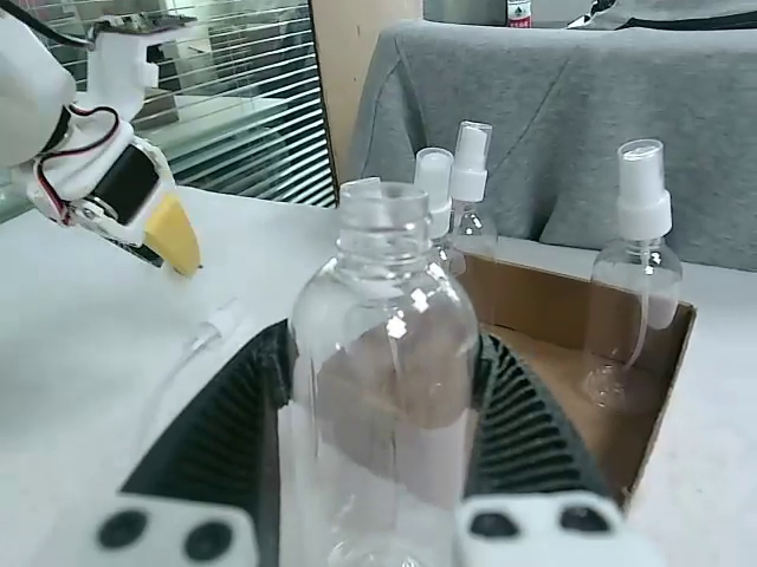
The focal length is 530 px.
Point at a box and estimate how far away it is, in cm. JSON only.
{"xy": [550, 310], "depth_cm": 32.9}
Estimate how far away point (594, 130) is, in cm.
38.7
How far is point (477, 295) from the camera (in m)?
0.332
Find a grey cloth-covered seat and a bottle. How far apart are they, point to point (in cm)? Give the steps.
Grey cloth-covered seat: at (568, 106), depth ~ 38.7 cm
Bottle: at (381, 390), depth ~ 12.2 cm
Offset across the image ~ 20.2 cm
Depth offset = 38.7 - 12.2 = 26.5 cm
Total distance = sqrt(offset across the image**2 + depth offset**2) = sqrt(20.2**2 + 26.5**2) = 33.3 cm
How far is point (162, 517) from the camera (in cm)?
7.4
